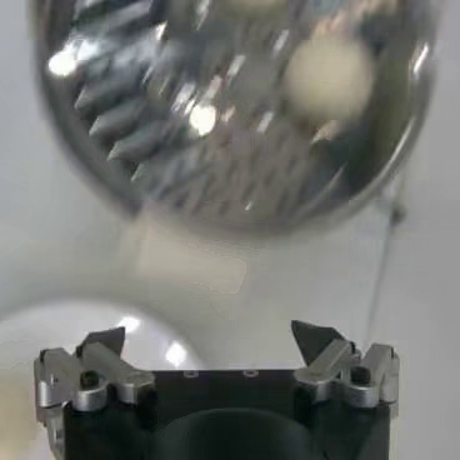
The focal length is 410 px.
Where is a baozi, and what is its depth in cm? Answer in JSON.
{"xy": [329, 76], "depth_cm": 33.9}
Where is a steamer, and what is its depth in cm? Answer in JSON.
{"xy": [165, 163], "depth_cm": 32.7}
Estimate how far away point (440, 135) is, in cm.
57.5
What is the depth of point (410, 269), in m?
0.560
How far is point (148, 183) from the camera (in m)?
0.322
